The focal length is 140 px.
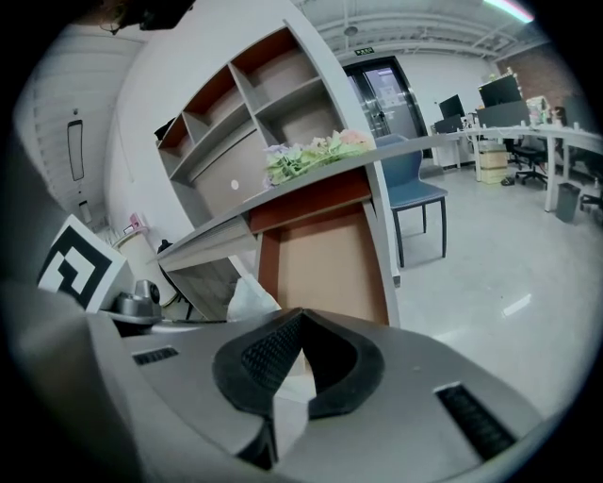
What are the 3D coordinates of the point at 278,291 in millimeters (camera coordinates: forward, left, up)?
(249, 46, -100)

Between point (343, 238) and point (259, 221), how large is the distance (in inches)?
5.84

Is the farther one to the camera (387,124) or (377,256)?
(387,124)

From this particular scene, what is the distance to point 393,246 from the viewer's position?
61.3cm

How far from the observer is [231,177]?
64.6cm

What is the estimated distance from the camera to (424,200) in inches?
24.61

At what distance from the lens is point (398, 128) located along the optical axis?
2.197 metres

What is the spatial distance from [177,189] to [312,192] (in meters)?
0.875

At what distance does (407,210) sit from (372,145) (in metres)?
1.422

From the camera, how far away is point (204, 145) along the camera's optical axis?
1.632 feet

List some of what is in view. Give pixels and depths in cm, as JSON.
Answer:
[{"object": "drawer", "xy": [328, 264], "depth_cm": 23.1}, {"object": "grey-topped desk", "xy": [312, 176], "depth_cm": 13.8}, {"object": "blue chair", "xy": [415, 193], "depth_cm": 71.7}]

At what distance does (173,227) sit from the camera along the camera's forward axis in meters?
0.974

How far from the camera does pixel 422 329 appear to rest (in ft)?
1.530

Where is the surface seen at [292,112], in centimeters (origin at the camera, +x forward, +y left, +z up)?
(44.8, 4.3, 48.9)

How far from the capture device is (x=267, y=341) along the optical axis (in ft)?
0.217

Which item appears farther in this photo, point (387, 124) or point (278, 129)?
point (387, 124)

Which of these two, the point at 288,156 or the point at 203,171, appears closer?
the point at 288,156

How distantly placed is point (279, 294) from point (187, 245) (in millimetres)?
302
